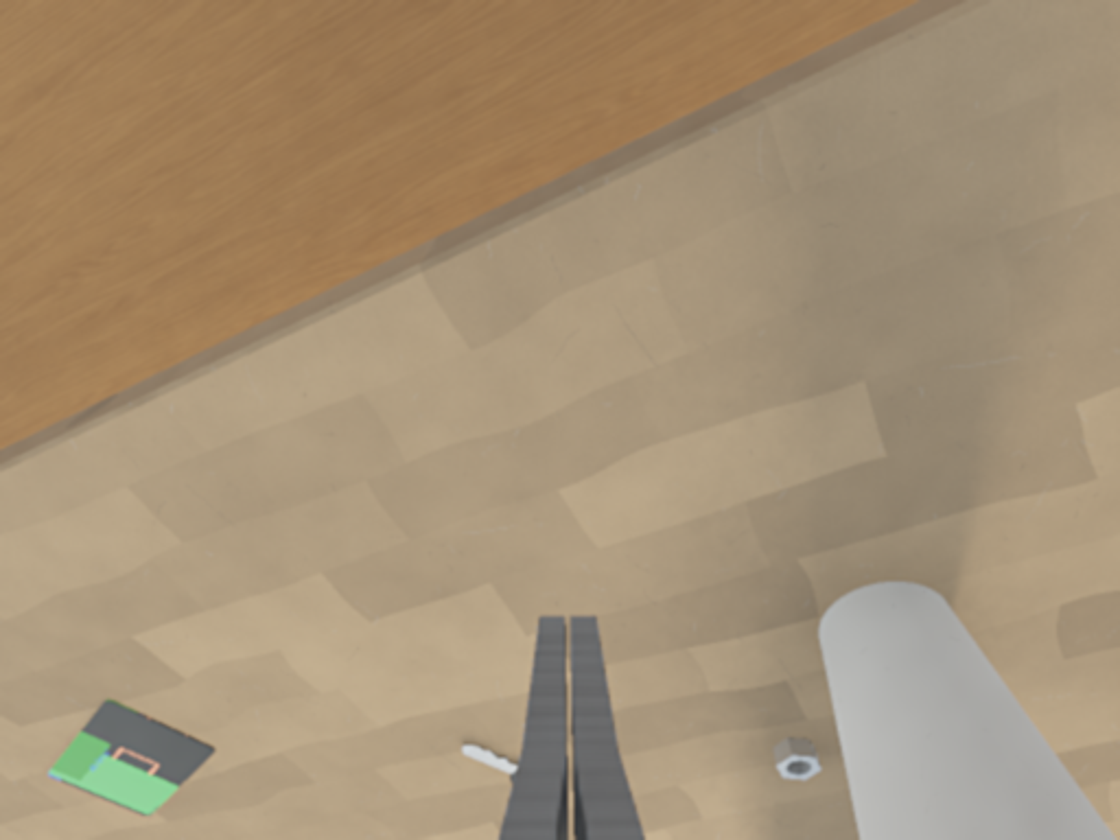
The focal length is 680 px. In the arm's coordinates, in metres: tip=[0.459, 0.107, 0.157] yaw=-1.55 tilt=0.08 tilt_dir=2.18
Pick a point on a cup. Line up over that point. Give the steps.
Cup: pixel (939, 729)
Going straight down, the gripper lands at: (583, 407)
Offset right in the image ≈ 0.100 m
Offset up in the image ≈ -0.065 m
Image right, in the arm's axes = (cos(yaw), sin(yaw)) = (cos(-1.55), sin(-1.55)) = (0.021, -1.000)
Image up, in the arm's axes = (-sin(yaw), cos(yaw)) = (1.000, 0.021)
Move = offset right × image right + offset up × image up = 0.100 × (0.021, -1.000) + (-0.065) × (1.000, 0.021) = (-0.063, -0.101) m
Goal = tip + move = (0.459, 0.107) + (-0.063, -0.101) = (0.396, 0.006) m
Distance to move = √((-0.063)² + (-0.101)²) = 0.119 m
Lined up already (within 0.02 m)? 0.119 ≥ 0.02, so no
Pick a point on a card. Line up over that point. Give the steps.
Card: pixel (130, 757)
Going straight down, the gripper lands at: (583, 407)
Offset right in the image ≈ -0.217 m
Offset up in the image ≈ -0.201 m
Image right, in the arm's axes = (cos(yaw), sin(yaw)) = (cos(-1.55), sin(-1.55)) = (0.021, -1.000)
Image up, in the arm's axes = (-sin(yaw), cos(yaw)) = (1.000, 0.021)
Move = offset right × image right + offset up × image up = -0.217 × (0.021, -1.000) + (-0.201) × (1.000, 0.021) = (-0.206, 0.213) m
Goal = tip + move = (0.459, 0.107) + (-0.206, 0.213) = (0.253, 0.320) m
Distance to move = √((-0.206)² + 0.213²) = 0.296 m
Lined up already (within 0.02 m)? 0.296 ≥ 0.02, so no
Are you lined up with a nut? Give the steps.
Nut: pixel (797, 757)
Going straight down, the gripper lands at: (583, 407)
Offset right in the image ≈ 0.089 m
Offset up in the image ≈ -0.162 m
Image right, in the arm's axes = (cos(yaw), sin(yaw)) = (cos(-1.55), sin(-1.55)) = (0.021, -1.000)
Image up, in the arm's axes = (-sin(yaw), cos(yaw)) = (1.000, 0.021)
Move = offset right × image right + offset up × image up = 0.089 × (0.021, -1.000) + (-0.162) × (1.000, 0.021) = (-0.160, -0.092) m
Goal = tip + move = (0.459, 0.107) + (-0.160, -0.092) = (0.299, 0.015) m
Distance to move = √((-0.160)² + (-0.092)²) = 0.185 m
Lined up (within 0.02 m)? 0.185 ≥ 0.02, so no
